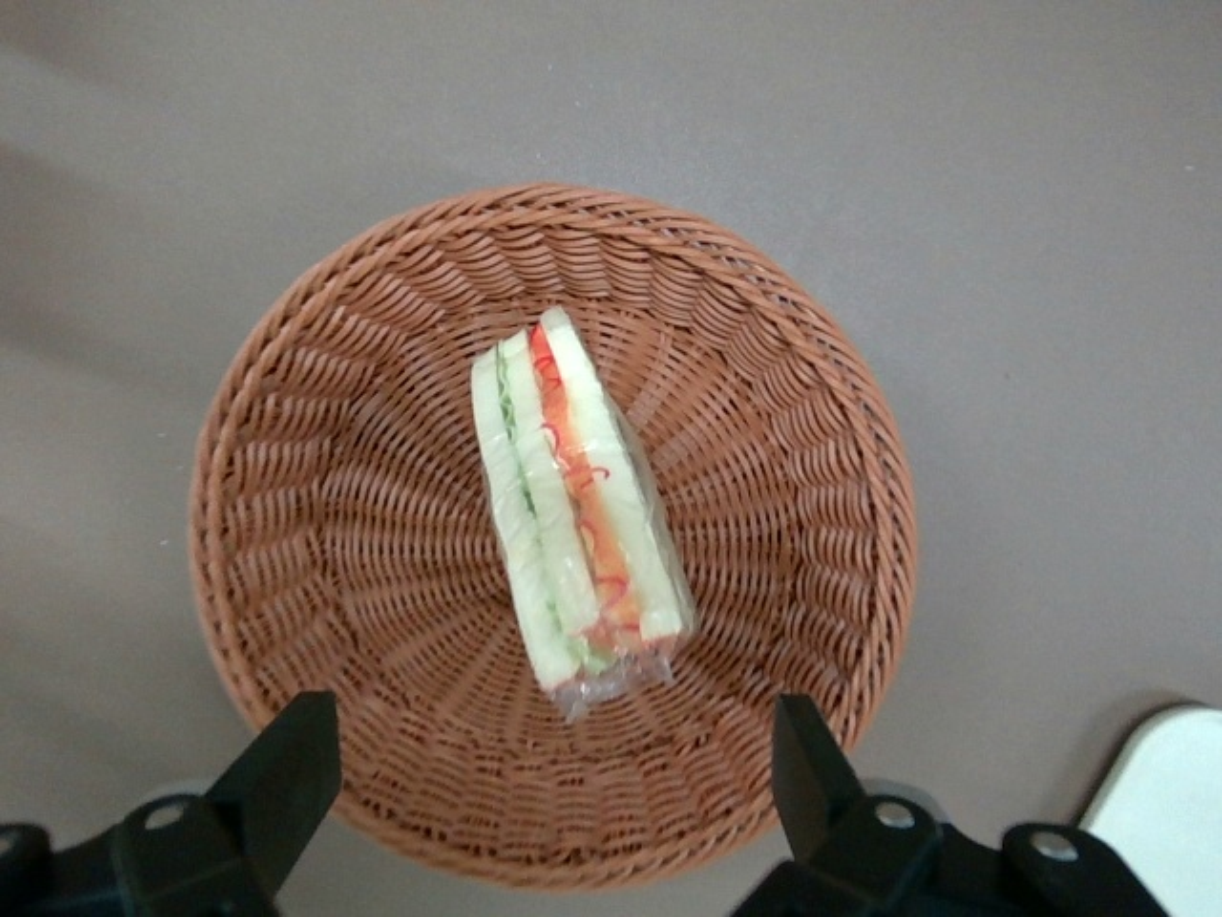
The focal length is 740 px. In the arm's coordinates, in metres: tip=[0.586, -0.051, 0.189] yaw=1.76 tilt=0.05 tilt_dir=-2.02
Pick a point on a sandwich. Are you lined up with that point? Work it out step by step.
Sandwich: pixel (571, 499)
Spot straight below the gripper: (581, 618)
Gap right in the image ≈ -0.004 m
Gap up in the image ≈ 0.030 m
Image right, in the arm's axes = (cos(yaw), sin(yaw)) = (cos(1.76), sin(1.76)) = (-0.188, 0.982)
Image up, in the arm's axes = (-sin(yaw), cos(yaw)) = (-0.982, -0.188)
Move = gap right · image right + gap up · image up = -0.004 · (-0.188, 0.982) + 0.030 · (-0.982, -0.188) = (-0.029, -0.010) m
Goal = tip + move = (0.586, -0.051) + (-0.029, -0.010) = (0.557, -0.061) m
Length of the move = √((-0.029)² + (-0.010)²) = 0.031 m
Lined up (within 0.02 m)? 0.031 ≥ 0.02, so no
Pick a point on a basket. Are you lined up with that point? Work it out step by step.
Basket: pixel (304, 572)
Spot straight below the gripper: (581, 618)
Gap right in the image ≈ -0.136 m
Gap up in the image ≈ -0.017 m, ignoring height (the point only appears above the landing spot because of the viewpoint)
Image right, in the arm's axes = (cos(yaw), sin(yaw)) = (cos(1.76), sin(1.76)) = (-0.188, 0.982)
Image up, in the arm's axes = (-sin(yaw), cos(yaw)) = (-0.982, -0.188)
Move = gap right · image right + gap up · image up = -0.136 · (-0.188, 0.982) + (-0.017) · (-0.982, -0.188) = (0.042, -0.130) m
Goal = tip + move = (0.586, -0.051) + (0.042, -0.130) = (0.628, -0.181) m
Length of the move = √(0.042² + (-0.130)²) = 0.137 m
Lined up (within 0.02 m)? 0.137 ≥ 0.02, so no
